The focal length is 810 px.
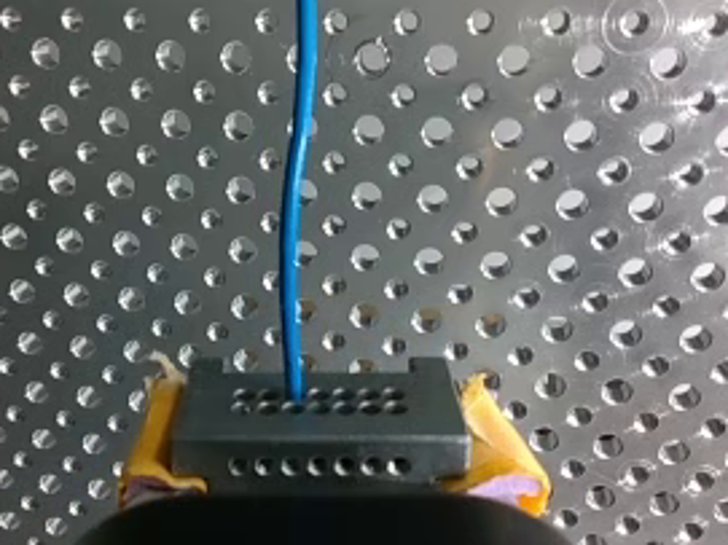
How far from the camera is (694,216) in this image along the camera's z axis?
0.787 ft

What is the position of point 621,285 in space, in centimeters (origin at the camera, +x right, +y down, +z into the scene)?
(7.7, 0.4, 25.0)

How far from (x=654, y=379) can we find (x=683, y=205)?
56 millimetres

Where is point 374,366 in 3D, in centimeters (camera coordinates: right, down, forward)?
(0.4, 3.1, 27.0)

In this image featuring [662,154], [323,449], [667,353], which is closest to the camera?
[323,449]

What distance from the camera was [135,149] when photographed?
0.251 m

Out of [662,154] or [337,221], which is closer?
[662,154]

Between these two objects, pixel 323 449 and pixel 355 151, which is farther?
pixel 355 151

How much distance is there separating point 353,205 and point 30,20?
0.369ft

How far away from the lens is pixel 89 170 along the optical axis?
0.838 ft

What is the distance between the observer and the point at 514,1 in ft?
0.737

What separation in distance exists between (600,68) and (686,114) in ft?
0.088

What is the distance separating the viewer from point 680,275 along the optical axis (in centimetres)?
24.6

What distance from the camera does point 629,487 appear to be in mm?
273

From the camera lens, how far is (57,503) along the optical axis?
305 millimetres

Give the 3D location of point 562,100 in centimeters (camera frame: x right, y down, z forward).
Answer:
(5.5, -4.8, 23.2)

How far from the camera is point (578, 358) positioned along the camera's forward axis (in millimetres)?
260

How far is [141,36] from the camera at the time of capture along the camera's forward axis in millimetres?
239

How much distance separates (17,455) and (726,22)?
27.5 centimetres

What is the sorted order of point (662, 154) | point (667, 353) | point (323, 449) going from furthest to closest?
point (667, 353) > point (662, 154) > point (323, 449)

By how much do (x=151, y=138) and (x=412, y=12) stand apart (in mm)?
87

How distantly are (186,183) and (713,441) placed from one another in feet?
0.609

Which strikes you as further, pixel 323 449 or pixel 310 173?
pixel 310 173
